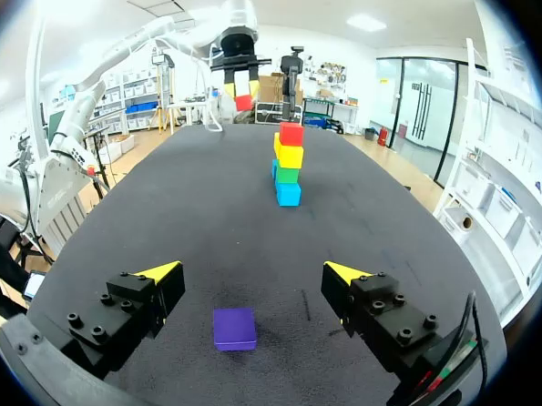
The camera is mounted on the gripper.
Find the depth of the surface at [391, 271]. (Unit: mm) 201 mm
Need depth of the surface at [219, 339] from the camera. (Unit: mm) 106 mm
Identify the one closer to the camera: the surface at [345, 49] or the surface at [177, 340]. the surface at [177, 340]
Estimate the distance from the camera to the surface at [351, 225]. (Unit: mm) 275 mm
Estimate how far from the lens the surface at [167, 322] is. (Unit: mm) 131 mm
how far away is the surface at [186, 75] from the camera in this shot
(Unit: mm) 3316 mm
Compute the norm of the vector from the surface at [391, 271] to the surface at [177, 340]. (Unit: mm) 249 mm
